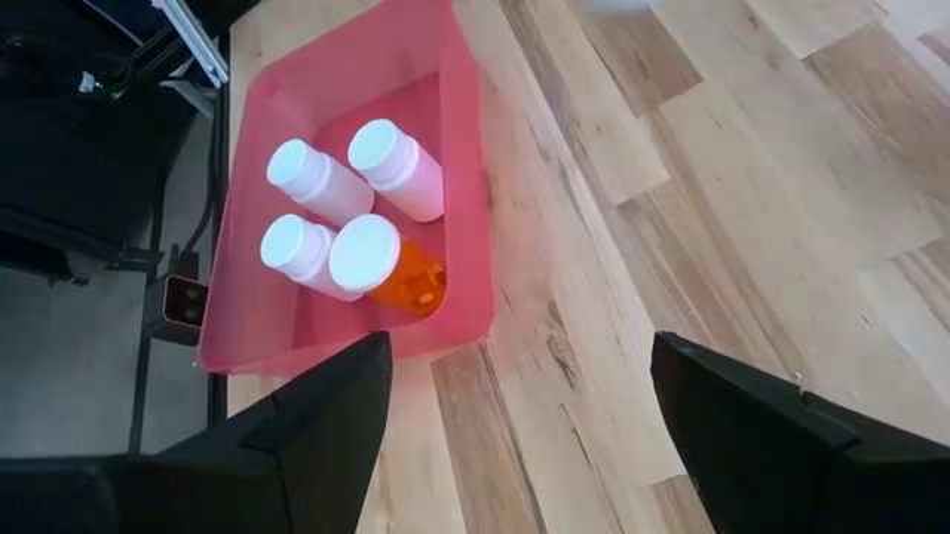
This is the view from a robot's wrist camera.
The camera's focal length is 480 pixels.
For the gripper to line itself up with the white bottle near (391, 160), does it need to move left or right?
left

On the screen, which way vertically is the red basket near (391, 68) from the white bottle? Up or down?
up

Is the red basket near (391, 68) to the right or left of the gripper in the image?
left

